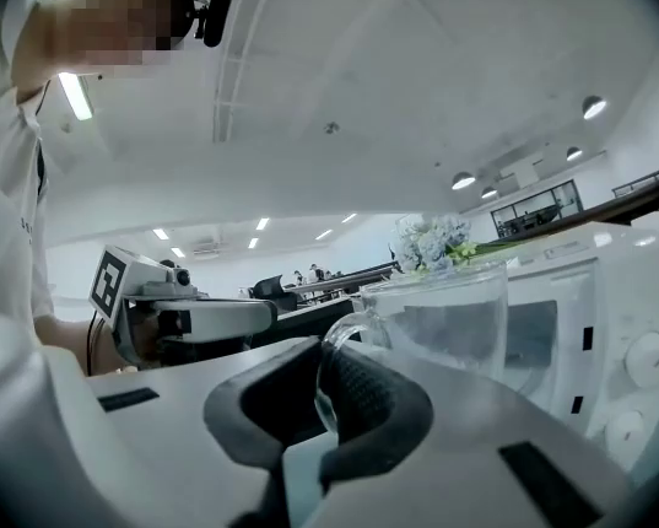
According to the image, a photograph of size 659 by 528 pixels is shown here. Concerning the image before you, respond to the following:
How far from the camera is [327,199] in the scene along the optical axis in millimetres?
3064

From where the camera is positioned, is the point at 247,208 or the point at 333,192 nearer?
the point at 247,208

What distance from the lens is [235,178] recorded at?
92.53 inches

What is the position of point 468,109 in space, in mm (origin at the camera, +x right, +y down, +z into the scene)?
(2601, -2784, 2256)

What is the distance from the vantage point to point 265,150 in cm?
247.0

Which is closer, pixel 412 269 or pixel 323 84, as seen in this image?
pixel 412 269

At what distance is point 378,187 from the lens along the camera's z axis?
3.459m

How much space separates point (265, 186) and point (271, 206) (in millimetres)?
336

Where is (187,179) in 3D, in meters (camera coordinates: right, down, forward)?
(-1.962, -1.106, 2.014)

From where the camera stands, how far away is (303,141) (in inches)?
105.64

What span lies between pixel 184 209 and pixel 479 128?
18.183ft

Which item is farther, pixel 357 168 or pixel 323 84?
pixel 357 168

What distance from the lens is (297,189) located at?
2808mm

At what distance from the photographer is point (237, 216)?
2441mm

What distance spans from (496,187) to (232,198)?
6.758 metres

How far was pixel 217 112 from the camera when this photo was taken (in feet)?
5.397

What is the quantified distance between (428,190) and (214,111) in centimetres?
464.4

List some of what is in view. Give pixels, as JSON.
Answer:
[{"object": "microwave", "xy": [625, 323]}, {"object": "cup", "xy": [449, 318]}]
